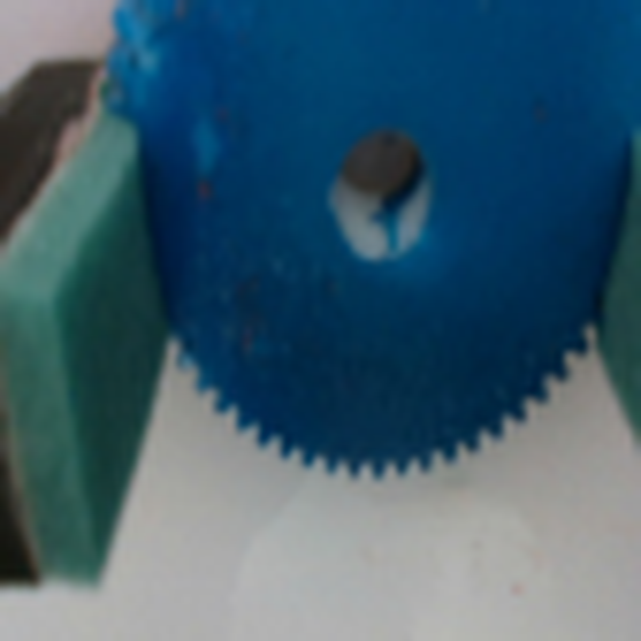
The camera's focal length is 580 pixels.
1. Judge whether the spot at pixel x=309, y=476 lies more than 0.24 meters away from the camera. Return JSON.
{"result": true}
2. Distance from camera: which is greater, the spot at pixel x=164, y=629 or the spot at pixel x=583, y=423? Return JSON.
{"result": "spot at pixel x=164, y=629"}
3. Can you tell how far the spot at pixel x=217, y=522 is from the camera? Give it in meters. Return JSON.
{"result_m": 0.329}
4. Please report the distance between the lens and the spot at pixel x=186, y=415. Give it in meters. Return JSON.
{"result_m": 0.304}
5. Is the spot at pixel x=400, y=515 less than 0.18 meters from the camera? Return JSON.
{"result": false}
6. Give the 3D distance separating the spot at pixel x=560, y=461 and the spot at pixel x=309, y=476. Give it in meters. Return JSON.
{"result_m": 0.144}
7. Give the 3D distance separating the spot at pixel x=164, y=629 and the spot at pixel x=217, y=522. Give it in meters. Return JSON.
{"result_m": 0.106}
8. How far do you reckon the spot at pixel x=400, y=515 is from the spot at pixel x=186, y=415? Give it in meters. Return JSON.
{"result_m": 0.134}
